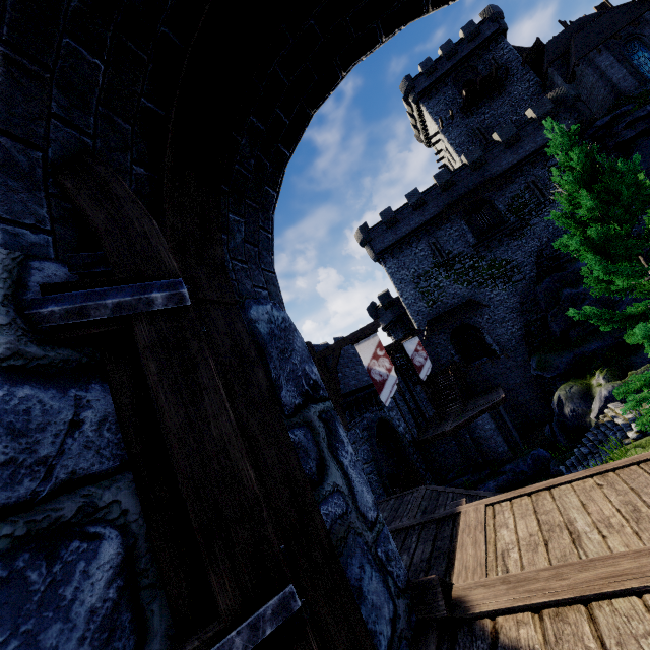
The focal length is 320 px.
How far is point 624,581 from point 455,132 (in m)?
43.6

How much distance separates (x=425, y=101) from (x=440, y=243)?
1956 centimetres

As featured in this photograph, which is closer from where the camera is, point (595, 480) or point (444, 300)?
point (595, 480)

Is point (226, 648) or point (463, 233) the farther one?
point (463, 233)

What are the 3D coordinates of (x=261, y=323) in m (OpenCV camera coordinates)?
(-0.42, -0.01, 2.17)

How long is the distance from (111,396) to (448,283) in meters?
32.4

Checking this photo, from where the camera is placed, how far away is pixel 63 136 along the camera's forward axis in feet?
4.41

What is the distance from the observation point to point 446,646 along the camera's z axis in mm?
1727

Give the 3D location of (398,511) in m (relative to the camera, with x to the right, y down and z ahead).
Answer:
(2.51, 6.36, 11.09)

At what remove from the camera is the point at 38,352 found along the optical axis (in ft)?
3.32

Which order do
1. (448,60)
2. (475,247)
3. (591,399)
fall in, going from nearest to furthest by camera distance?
(591,399), (475,247), (448,60)

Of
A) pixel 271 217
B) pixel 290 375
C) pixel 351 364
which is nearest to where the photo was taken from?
pixel 290 375

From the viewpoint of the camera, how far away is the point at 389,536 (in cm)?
221

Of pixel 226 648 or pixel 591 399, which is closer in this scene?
pixel 226 648

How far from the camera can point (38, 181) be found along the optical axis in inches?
49.5

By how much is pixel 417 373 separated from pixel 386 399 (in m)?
11.7

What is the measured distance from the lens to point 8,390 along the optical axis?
907 mm

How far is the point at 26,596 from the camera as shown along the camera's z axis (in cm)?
75

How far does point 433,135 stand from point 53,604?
4530 cm

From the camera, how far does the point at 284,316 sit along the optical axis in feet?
8.18

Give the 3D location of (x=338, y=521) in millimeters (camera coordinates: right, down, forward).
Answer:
(77, 1098, 1815)

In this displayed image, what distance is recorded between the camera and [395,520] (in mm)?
10461

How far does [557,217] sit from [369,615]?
30.6ft
